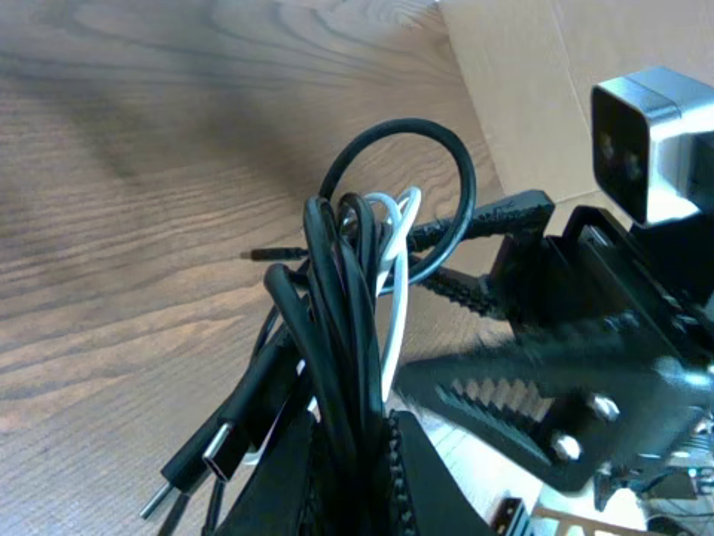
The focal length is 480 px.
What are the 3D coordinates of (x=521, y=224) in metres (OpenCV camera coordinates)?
(0.075, -0.020, 0.221)

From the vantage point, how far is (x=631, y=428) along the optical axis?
151 millimetres

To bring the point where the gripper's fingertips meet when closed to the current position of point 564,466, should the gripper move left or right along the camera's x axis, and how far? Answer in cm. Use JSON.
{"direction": "right", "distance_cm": 7.2}

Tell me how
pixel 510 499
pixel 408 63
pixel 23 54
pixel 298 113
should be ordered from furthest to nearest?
pixel 408 63 > pixel 510 499 > pixel 298 113 > pixel 23 54

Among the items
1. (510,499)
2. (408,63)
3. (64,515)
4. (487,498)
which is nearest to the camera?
(64,515)

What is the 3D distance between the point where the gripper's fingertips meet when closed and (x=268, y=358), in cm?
2.6

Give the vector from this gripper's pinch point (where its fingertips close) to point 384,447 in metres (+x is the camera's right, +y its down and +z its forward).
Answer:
(0.005, -0.005, -0.018)

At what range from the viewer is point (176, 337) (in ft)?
1.134

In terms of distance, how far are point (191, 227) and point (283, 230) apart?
0.095 m

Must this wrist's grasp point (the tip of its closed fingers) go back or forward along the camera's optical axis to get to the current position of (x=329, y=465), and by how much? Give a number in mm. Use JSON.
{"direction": "back", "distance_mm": 24}

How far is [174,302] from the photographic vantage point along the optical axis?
13.81 inches

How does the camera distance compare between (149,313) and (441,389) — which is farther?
(149,313)

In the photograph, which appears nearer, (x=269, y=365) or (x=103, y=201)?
(x=269, y=365)

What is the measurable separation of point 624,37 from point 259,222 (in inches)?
25.49

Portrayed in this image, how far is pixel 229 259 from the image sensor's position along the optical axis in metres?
0.396

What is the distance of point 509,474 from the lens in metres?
0.674

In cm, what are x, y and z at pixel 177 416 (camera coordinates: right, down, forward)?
(-12.4, 10.3, 33.4)

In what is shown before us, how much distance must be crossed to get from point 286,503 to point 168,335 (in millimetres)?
308

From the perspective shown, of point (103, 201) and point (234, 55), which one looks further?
point (234, 55)

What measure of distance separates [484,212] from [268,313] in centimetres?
24.4

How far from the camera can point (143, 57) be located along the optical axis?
37.6cm

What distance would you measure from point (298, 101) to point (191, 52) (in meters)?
0.125

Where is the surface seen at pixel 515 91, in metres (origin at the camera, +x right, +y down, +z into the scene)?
(0.274, -0.305, 0.834)

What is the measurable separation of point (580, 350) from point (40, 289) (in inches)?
11.52

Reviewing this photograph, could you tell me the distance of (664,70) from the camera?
16.6 centimetres

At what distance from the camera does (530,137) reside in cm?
84.3

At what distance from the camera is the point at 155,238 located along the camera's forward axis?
35.1 cm
